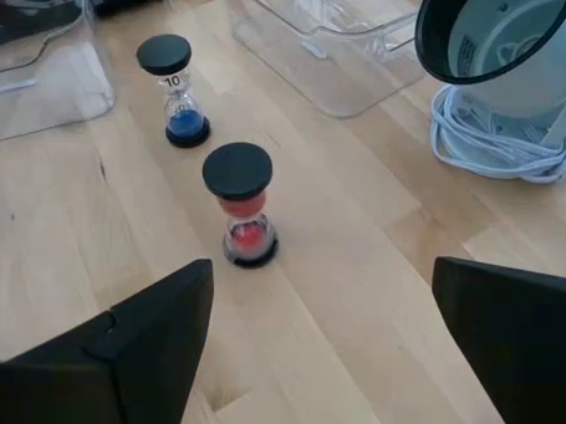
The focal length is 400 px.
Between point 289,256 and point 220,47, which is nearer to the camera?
point 289,256

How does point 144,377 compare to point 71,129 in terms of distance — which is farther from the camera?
point 71,129

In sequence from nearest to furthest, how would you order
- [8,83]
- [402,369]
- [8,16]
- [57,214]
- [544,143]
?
[402,369] < [544,143] < [57,214] < [8,83] < [8,16]

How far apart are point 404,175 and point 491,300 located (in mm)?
317

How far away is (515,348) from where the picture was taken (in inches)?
2.93

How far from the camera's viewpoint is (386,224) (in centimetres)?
35.5

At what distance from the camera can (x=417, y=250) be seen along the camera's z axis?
1.113ft

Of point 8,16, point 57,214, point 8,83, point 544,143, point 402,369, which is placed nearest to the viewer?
point 402,369

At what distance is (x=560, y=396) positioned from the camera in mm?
64

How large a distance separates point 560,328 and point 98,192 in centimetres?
39.4

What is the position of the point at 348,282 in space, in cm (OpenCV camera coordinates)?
(5.3, 5.7, 32.6)

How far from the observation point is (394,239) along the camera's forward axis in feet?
1.134

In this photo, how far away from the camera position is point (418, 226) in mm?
352

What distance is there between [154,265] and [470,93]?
0.935 ft

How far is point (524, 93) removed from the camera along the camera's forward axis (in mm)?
279

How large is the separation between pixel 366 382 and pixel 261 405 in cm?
7.5

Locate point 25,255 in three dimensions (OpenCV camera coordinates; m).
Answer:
(-0.223, 0.038, 0.354)

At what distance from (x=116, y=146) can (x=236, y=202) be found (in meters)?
0.220

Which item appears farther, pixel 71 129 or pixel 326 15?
pixel 326 15

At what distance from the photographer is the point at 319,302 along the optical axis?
31.8 cm

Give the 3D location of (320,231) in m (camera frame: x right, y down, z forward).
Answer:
(0.033, 0.017, 0.354)

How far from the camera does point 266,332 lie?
1.007 feet

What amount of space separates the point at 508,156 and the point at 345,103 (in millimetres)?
175
